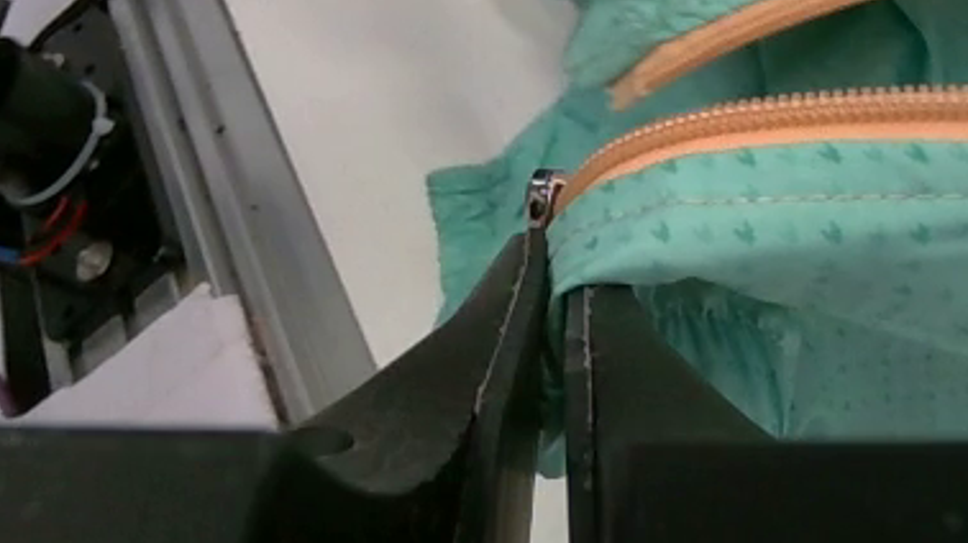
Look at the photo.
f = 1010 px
Give the lateral move that would center the gripper on the metal rail at (206, 160). I need it in metres.
Answer:
0.180 m left
Distance, please: fingertips to the teal hem at (938, 262). I need it in metres.
Answer:
0.053 m
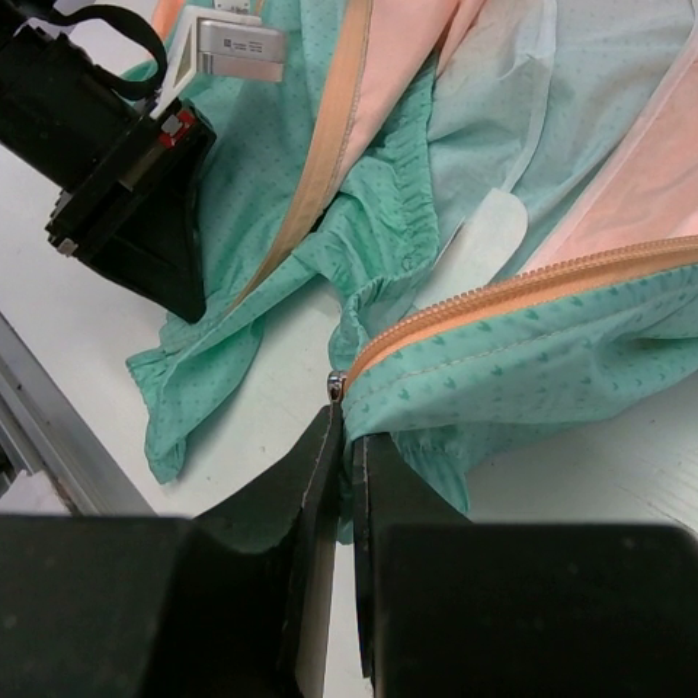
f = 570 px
Give the lateral move that would center the gripper on the zipper at (564, 278). I need it in metres.
Answer:
0.048 m right
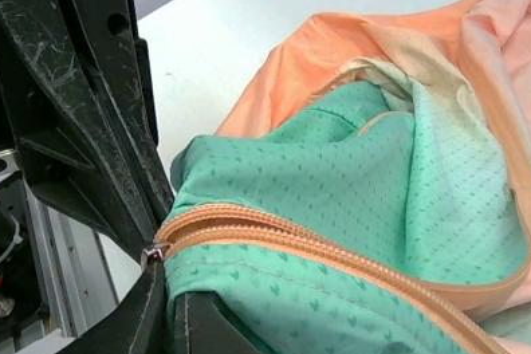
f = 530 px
Give the lateral move that would center the gripper on the orange zipper at (329, 260). I need it in metres.
Answer:
0.041 m right
